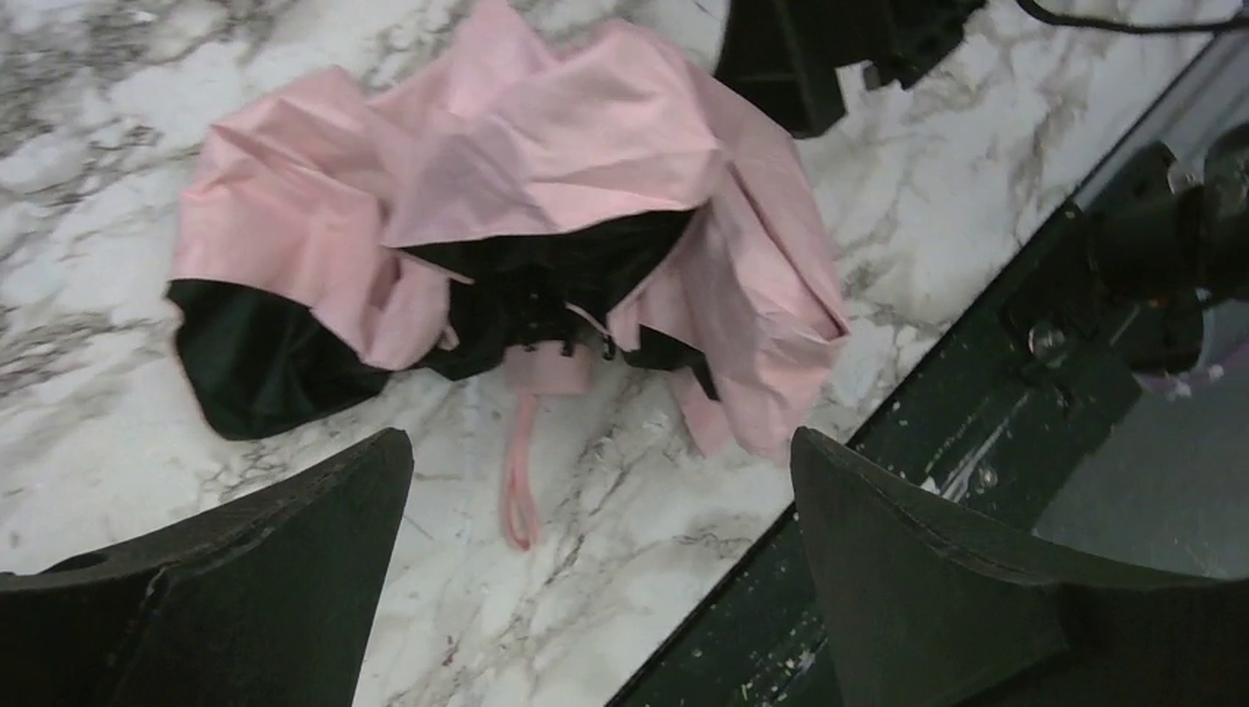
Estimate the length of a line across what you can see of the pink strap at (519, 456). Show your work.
Physical span ≈ 7.6 cm
Endpoints: (518, 398), (522, 550)
Apparent span = sqrt((522 - 518)^2 + (550 - 398)^2) = 152 px
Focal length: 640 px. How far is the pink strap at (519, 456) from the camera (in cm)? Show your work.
Depth = focal length * physical span / apparent span = 640 * 7.6 / 152 = 32.0 cm
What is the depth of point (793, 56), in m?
0.228
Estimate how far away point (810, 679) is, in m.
0.352
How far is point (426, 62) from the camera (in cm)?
33.0
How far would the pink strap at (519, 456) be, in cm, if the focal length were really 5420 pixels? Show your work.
Depth = focal length * physical span / apparent span = 5420 * 7.6 / 152 = 271.0 cm
